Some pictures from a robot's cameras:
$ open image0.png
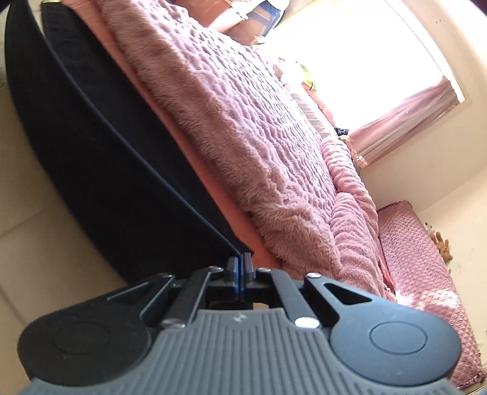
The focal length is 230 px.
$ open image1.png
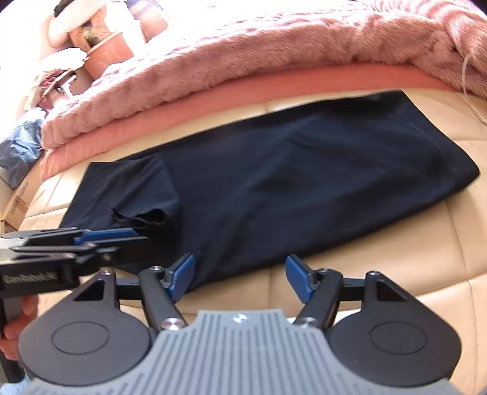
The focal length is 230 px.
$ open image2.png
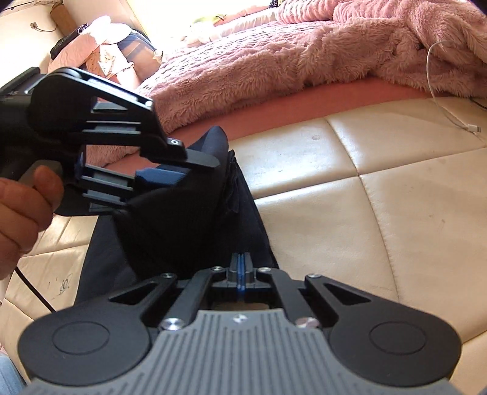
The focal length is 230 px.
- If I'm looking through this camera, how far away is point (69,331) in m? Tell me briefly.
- Somewhere near 0.04 meters.
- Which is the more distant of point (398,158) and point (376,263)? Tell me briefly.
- Point (398,158) is farther.
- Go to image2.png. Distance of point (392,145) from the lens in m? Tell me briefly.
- Estimated at 0.21 meters.
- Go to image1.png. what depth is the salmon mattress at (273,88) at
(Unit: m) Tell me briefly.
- The depth is 0.36 meters.
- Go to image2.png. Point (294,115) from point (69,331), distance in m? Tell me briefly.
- They're about 0.36 meters apart.
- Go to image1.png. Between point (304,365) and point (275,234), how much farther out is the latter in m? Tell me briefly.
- Roughly 0.16 meters farther from the camera.
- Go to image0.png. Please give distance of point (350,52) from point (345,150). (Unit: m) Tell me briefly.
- About 1.22 meters apart.
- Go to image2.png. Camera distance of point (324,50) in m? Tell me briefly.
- About 0.30 meters from the camera.
